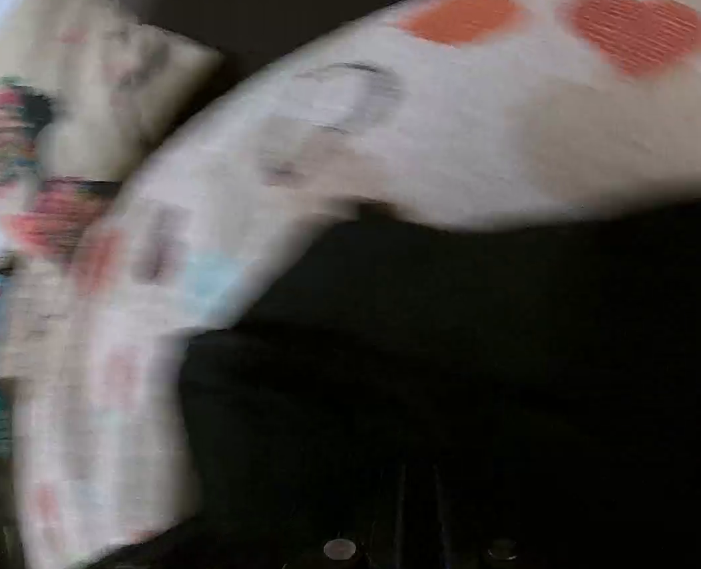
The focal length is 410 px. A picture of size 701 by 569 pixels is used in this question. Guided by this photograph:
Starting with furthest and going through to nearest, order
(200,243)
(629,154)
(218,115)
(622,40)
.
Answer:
(218,115), (200,243), (622,40), (629,154)

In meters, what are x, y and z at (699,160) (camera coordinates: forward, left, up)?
(0.113, -0.132, 0.059)

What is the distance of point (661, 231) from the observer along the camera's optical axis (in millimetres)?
114

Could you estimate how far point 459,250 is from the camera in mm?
157

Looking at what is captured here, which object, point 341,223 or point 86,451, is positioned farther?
point 86,451

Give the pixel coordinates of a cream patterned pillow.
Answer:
[72, 78]

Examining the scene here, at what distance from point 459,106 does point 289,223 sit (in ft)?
0.367

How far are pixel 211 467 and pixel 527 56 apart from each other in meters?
0.272

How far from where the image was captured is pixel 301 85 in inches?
11.91

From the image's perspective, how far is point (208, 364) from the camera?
0.216 meters

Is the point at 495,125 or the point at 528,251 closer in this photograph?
the point at 528,251

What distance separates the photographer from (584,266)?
0.126 m

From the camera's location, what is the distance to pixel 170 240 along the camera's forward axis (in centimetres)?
33.2

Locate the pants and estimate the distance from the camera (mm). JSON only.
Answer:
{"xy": [586, 357], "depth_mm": 116}

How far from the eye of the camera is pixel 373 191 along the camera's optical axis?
20.0 centimetres

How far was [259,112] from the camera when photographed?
0.325 meters

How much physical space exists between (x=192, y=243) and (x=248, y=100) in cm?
15.6

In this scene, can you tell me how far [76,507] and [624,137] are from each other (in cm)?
51.7

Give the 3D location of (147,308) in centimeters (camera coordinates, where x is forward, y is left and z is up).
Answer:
(32.0, 17.5, -1.3)
